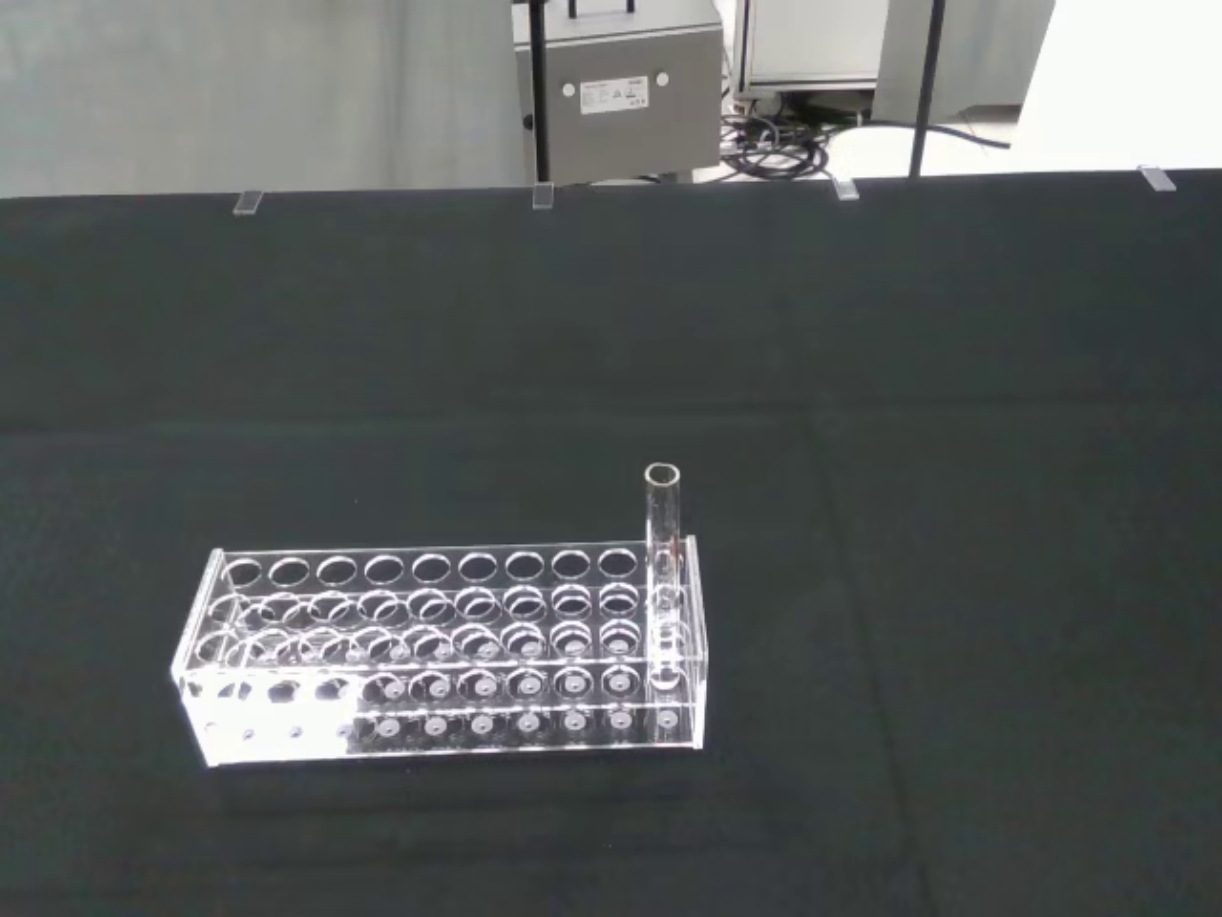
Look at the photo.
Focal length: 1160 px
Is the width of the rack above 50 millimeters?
Yep.
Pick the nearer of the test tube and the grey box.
The test tube.
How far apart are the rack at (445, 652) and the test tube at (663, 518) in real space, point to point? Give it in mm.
135 millimeters.
